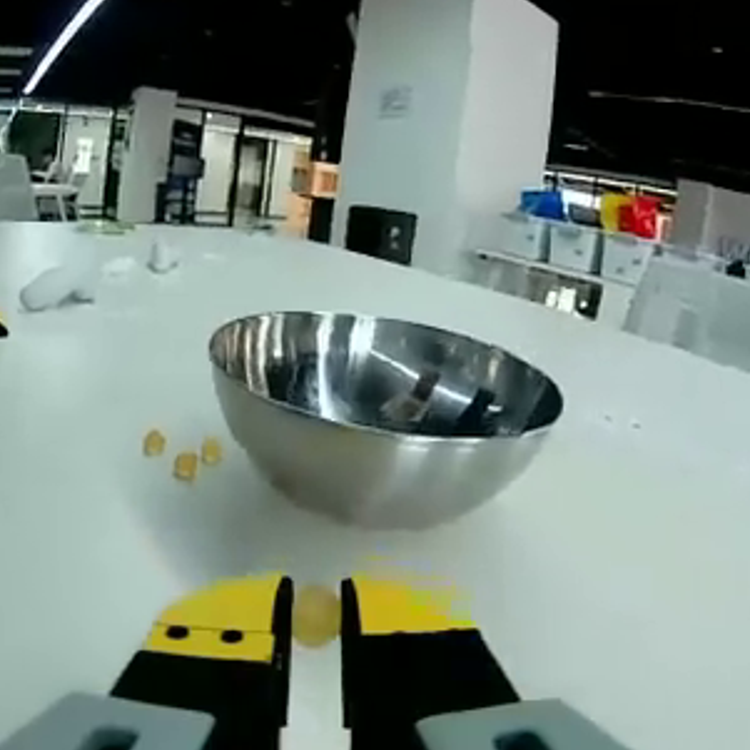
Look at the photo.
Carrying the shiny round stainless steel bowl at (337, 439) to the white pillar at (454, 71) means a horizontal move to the right in the frame.
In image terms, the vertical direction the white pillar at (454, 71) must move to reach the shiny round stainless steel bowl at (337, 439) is down.
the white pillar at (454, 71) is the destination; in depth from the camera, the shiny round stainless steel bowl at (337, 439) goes farther
